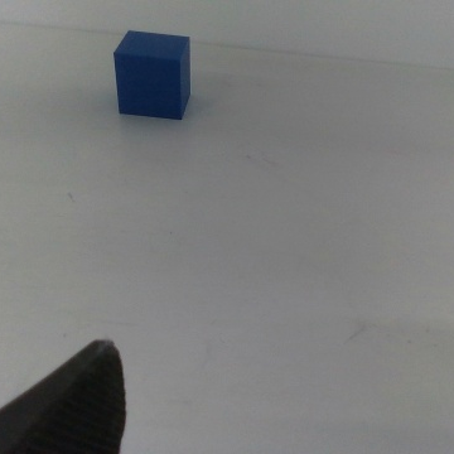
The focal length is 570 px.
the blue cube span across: 0.060 m
